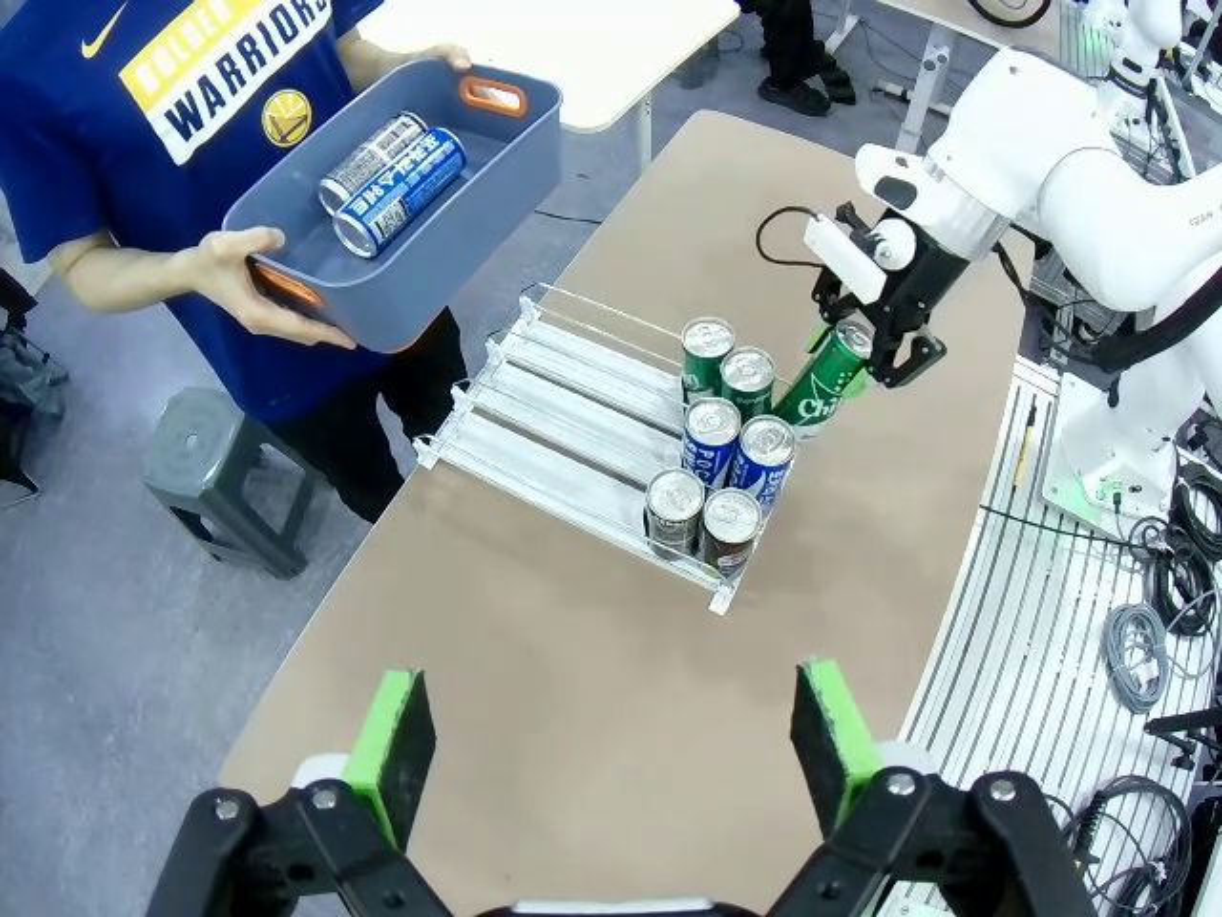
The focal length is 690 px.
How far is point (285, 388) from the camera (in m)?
0.814
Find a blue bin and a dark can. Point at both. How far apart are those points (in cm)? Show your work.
Blue bin: pixel (384, 300), depth ≈ 50.9 cm
Dark can: pixel (732, 514), depth ≈ 59.2 cm
Difference in the image plane ≈ 33.0 cm
Depth difference = 59.2 - 50.9 = 8.3 cm
Straight-line distance = √(difference in the image plane² + depth difference²) = √(33.0² + 8.3²) = 34.0 cm
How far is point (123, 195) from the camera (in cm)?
49.9
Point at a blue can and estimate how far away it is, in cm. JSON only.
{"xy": [396, 195], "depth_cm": 55.6}
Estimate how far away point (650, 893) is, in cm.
56.0
